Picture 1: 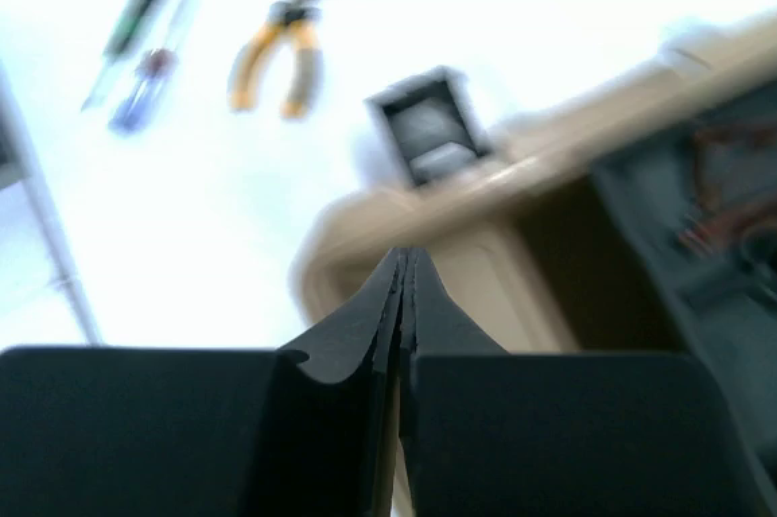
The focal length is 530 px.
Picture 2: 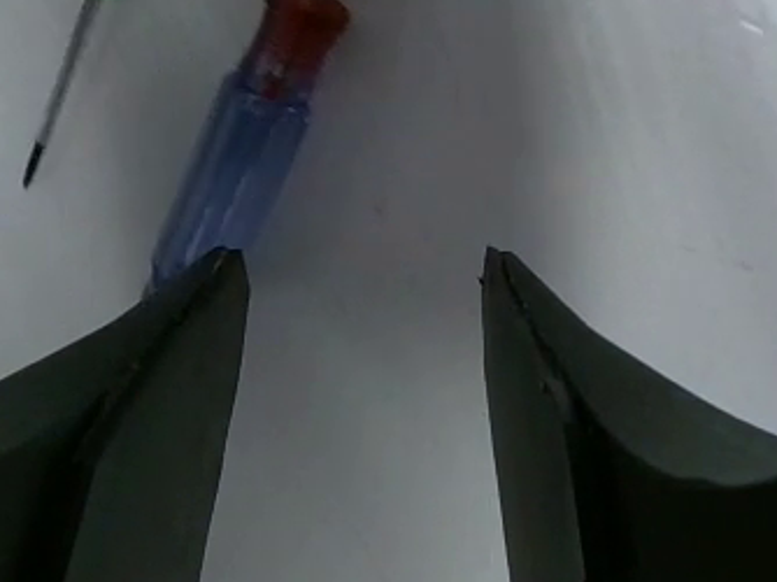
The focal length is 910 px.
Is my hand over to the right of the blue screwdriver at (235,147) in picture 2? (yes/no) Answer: Yes.
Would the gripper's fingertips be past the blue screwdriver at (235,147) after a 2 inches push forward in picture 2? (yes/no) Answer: Yes.
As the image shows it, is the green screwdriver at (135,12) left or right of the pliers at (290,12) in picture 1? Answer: Left.
